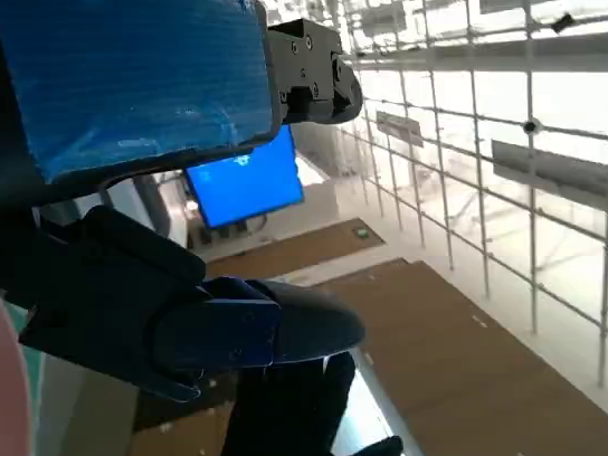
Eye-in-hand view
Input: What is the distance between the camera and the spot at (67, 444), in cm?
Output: 186.1 centimetres.
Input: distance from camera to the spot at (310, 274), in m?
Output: 3.882 metres.
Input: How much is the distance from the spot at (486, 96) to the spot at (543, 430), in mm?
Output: 2124 millimetres.
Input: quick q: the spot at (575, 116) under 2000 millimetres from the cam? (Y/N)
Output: N.
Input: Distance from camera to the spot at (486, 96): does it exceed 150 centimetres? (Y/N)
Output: Y.
